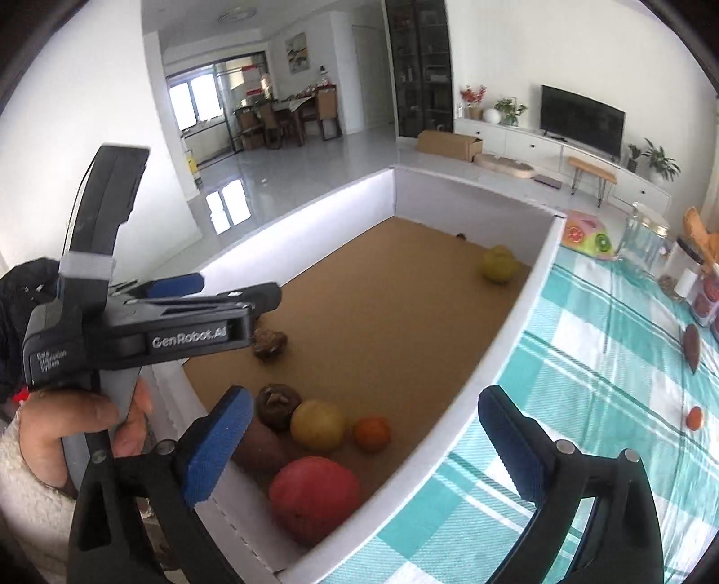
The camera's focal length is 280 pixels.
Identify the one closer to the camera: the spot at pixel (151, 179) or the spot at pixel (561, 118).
The spot at pixel (151, 179).

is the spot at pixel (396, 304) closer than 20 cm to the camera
No.

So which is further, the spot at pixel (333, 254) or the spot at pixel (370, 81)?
The spot at pixel (370, 81).

